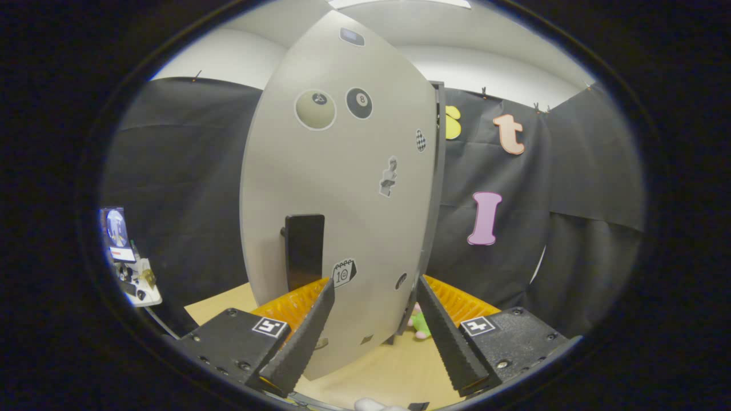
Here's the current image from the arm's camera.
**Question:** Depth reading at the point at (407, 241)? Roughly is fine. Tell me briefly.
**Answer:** Looks like 14 in.

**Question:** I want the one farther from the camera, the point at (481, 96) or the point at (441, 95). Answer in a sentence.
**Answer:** I think the point at (481, 96).

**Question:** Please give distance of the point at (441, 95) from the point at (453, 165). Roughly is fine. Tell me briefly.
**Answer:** ~23 in

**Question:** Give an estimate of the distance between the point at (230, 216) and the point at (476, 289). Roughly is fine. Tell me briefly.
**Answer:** Around 63 in.

